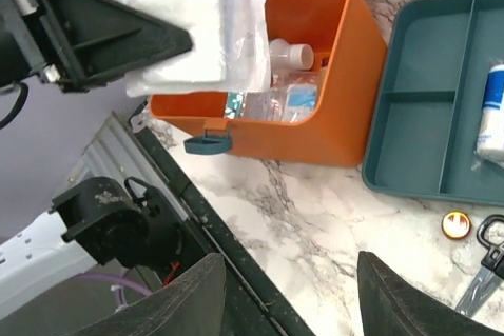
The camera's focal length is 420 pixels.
Tell me the sideways offset of the medicine kit at (x=316, y=5) relative to the end effector. Answer: 0.019 metres to the right.
fingertips to the medicine kit at (x=316, y=5), forward component along the tool axis only? Answer: 0.349 metres.
how far forward along the gripper's axis is the white bottle at (x=290, y=57) relative to the finger tips Answer: 0.365 metres.
